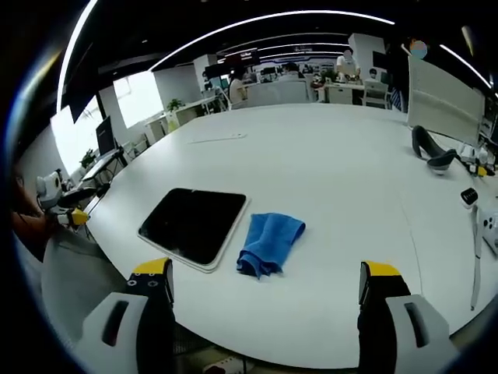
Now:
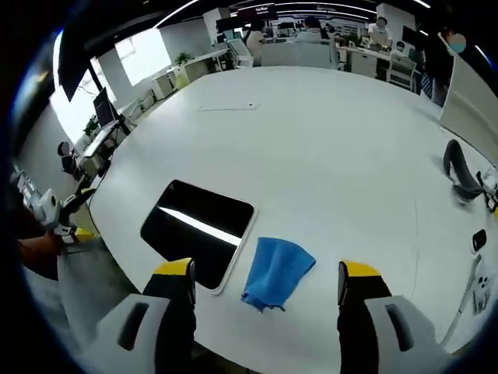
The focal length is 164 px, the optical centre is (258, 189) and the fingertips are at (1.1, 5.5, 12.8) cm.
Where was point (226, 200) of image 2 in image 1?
[220, 195]
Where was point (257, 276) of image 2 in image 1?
[253, 239]
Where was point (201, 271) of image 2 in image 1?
[195, 252]
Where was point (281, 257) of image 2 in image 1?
[273, 222]
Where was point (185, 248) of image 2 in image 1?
[181, 236]
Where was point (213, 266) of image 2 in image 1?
[207, 246]
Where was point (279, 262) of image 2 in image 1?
[272, 226]
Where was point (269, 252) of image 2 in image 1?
[262, 222]
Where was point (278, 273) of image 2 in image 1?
[271, 234]
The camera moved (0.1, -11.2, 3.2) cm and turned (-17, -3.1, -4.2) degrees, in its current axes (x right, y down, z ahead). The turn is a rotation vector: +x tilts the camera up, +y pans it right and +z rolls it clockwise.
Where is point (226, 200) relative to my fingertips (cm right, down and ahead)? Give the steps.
Same point in image 1: (220, 195)
Lens distortion: small
Without the rotation = (220, 195) rotated by (17, 3.1, 4.2) degrees = (230, 143)
Disparity in y = 143 − 200 = -57 px
Pixels from centre = 143 − 189 = -46 px
Depth = (focal length × move down − pixels from centre × move ahead) / disparity = (164 × (-11.2) − (-46) × 3.2) / (-57) = (-1836.8 − (-147.2)) / (-57) = -1689.6 / (-57) = 29.6 cm
Right of the camera = (x − centre x) × depth / focal length = (226 − 258) × 29.6 / 164 = -5.8 cm
Down from the camera = (y − centre y) × depth / focal length = (200 − 189) × 29.6 / 164 = 2.0 cm
Offset = (right, down, depth) − fingertips = (-5.8, 2.0, 29.6) − (1.1, 5.5, 12.8) = (-6.9, -3.5, 16.8) cm
Between the fingers? no
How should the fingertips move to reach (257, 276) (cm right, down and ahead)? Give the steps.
Same point in image 1: (253, 239)
Lens distortion: small
Without the rotation = (253, 239) rotated by (17, 3.1, 4.2) degrees = (260, 189)
Disparity in y = 189 − 276 = -87 px
Pixels from centre = 189 − 189 = 0 px
Depth = (focal length × move down − pixels from centre × move ahead) / disparity = (164 × (-11.2) − 0 × 3.2) / (-87) = (-1836.8 − 0) / (-87) = -1836.8 / (-87) = 21.1 cm
Right of the camera ≈ -0.1 cm
Down from the camera ≈ 12.3 cm
Offset = (right, down, depth) − fingertips = (-0.1, 12.3, 21.1) − (1.1, 5.5, 12.8) = (-1.2, 6.8, 8.3) cm
Between the fingers? no
